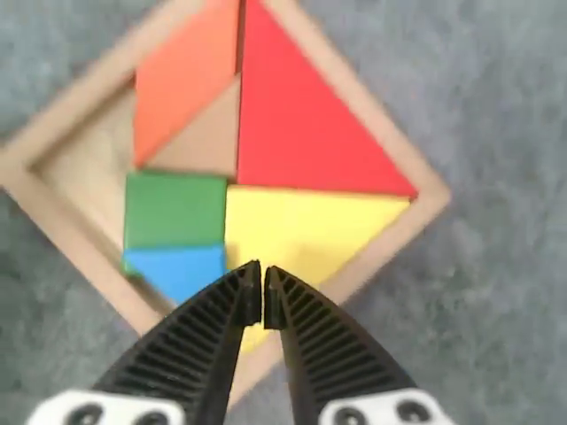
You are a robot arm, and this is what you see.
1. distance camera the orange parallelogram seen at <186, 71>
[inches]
5.7
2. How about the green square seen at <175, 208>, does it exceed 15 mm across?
yes
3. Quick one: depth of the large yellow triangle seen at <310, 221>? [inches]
6.0
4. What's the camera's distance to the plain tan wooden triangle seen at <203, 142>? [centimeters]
14.6
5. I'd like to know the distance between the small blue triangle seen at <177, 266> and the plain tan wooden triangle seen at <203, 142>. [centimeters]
4.6
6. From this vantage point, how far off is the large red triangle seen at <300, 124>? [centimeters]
14.8
